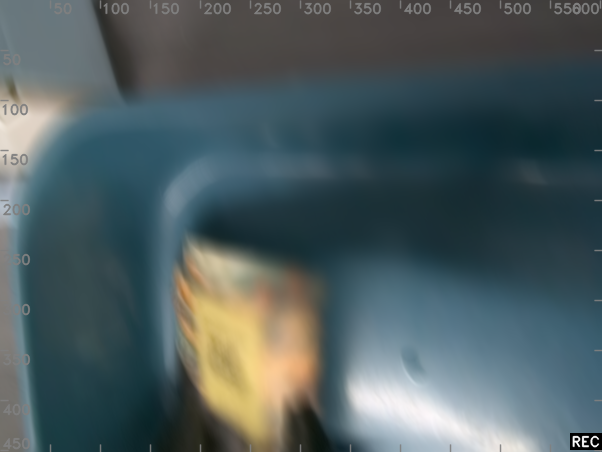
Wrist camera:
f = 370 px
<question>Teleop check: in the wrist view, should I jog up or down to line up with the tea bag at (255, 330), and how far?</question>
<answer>5 mm up</answer>
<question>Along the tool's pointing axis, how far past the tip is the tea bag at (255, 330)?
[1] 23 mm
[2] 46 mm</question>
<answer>[1]</answer>
